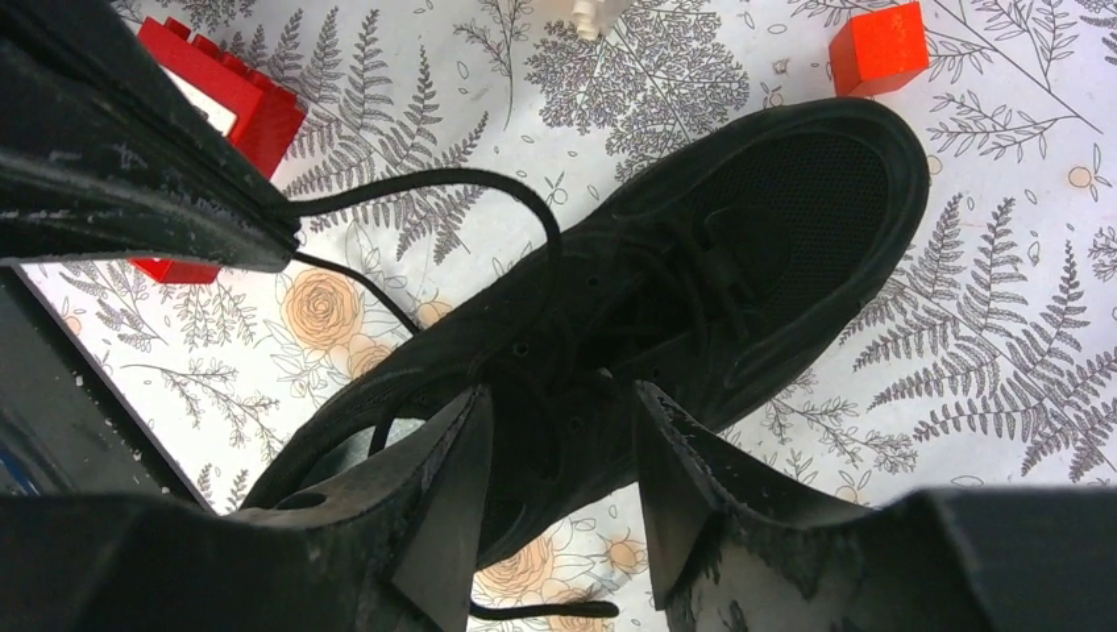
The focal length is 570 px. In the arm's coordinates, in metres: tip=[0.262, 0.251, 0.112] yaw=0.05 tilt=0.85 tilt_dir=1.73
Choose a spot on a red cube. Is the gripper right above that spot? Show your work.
Red cube: pixel (880, 46)
Going straight down, the gripper lands at: (566, 386)
Error right in the image ≈ 0.110 m
Error up in the image ≈ 0.118 m
Image right, in the arm's axes = (cos(yaw), sin(yaw)) = (cos(0.05), sin(0.05)) = (0.999, 0.050)
Image up, in the arm's axes = (-sin(yaw), cos(yaw)) = (-0.050, 0.999)
Move = error right × image right + error up × image up = 0.110 × (0.999, 0.050) + 0.118 × (-0.050, 0.999) = (0.104, 0.123) m
Target = tip + move = (0.262, 0.251) + (0.104, 0.123) = (0.366, 0.374) m
Length of the move = √(0.104² + 0.123²) = 0.161 m
Lined up (within 0.02 m)? 0.161 ≥ 0.02, so no
